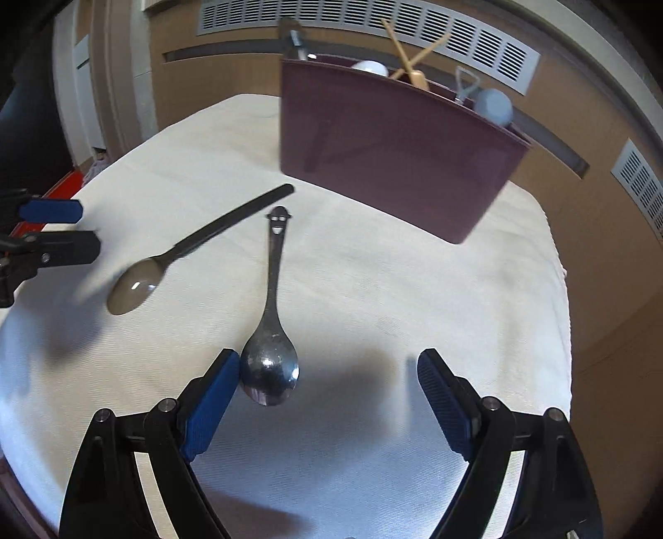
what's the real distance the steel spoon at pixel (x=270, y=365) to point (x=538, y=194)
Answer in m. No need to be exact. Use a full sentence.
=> Going straight from the steel spoon at pixel (x=270, y=365) to point (x=538, y=194) covers 0.44 metres.
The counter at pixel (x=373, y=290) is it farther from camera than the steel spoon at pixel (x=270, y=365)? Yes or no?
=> yes
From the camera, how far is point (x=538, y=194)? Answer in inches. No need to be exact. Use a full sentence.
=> The z-distance from the camera to point (x=538, y=194) is 11 inches.
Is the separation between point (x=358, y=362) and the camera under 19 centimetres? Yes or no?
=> yes
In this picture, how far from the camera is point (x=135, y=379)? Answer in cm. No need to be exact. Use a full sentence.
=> In this image, the depth of point (x=135, y=379) is roughly 10 centimetres.
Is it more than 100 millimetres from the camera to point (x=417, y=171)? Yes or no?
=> yes
